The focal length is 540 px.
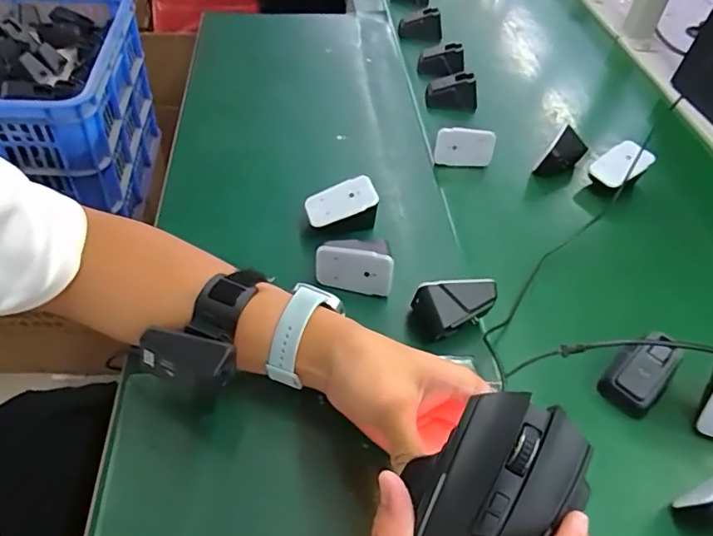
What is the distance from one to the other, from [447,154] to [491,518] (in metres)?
0.47

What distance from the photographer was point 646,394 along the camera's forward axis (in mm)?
427

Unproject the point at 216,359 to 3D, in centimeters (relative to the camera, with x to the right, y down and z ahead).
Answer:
(-9.3, 6.1, 36.1)

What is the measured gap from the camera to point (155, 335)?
1.238 feet

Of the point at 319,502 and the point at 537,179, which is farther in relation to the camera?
the point at 537,179

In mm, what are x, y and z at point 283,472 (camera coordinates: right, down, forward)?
(-56, 156, 415)

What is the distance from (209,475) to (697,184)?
0.62 metres

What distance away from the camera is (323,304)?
15.48 inches

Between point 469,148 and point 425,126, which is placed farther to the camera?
point 425,126

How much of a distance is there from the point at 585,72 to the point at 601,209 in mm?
599

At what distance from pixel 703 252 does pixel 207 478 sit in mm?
541

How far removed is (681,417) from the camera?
17.34 inches

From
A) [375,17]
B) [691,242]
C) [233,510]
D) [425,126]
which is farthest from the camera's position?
[375,17]

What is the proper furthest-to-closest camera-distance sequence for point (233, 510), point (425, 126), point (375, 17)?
1. point (375, 17)
2. point (425, 126)
3. point (233, 510)

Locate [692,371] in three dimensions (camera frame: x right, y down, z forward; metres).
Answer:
(0.274, 0.084, 0.441)

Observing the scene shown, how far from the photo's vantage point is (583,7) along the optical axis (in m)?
1.05

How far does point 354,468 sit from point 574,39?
102.9 centimetres

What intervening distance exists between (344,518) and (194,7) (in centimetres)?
161.0

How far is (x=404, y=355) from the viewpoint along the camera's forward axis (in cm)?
34.7

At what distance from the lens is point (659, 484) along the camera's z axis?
1.346 feet

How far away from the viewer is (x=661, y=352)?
437 millimetres

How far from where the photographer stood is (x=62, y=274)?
0.39 meters

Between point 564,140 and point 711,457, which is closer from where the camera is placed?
point 711,457
